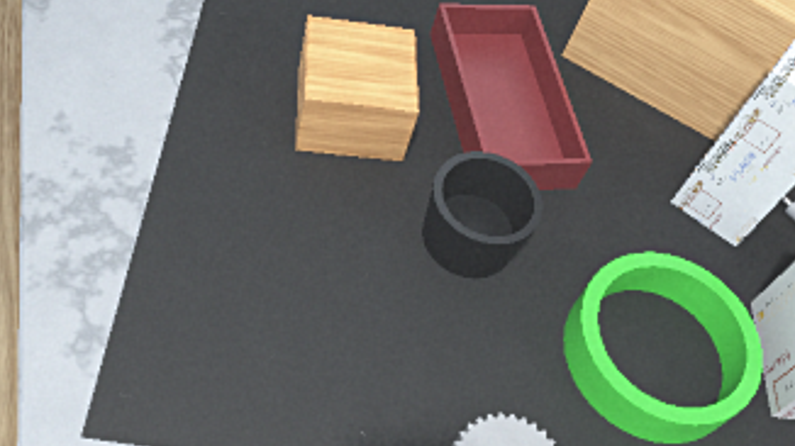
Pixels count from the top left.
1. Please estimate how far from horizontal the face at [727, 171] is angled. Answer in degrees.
90°
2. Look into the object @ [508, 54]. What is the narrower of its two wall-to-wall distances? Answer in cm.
5.4 centimetres
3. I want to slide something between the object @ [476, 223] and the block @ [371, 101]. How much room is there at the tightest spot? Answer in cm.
2.8 centimetres
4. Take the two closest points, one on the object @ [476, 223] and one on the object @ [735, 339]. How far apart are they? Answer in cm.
3.7 centimetres
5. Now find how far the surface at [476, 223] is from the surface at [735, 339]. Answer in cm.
14.0 centimetres
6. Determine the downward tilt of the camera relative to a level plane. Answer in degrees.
54°
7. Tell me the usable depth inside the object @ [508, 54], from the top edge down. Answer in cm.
2.1 centimetres
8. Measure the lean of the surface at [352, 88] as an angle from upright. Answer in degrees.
88°
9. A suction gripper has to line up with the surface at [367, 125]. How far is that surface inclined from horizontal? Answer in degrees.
90°
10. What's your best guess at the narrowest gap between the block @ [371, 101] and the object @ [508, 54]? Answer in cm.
2.7 centimetres
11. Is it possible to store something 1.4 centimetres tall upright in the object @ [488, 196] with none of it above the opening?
yes
